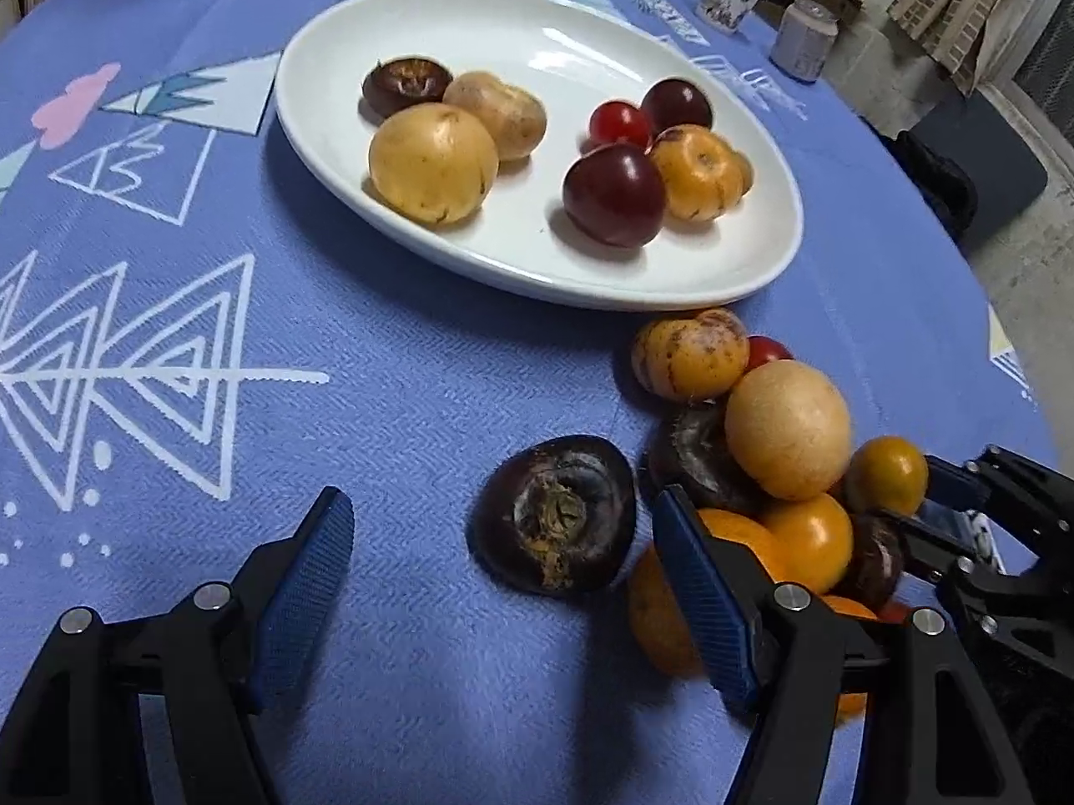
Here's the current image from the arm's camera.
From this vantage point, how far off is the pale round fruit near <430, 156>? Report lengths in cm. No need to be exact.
Approx. 16 cm.
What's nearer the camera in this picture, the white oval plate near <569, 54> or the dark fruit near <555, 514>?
The dark fruit.
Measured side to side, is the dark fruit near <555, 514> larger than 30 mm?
Yes.
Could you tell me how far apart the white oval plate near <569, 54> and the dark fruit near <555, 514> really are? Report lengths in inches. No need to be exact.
Approx. 11 in.
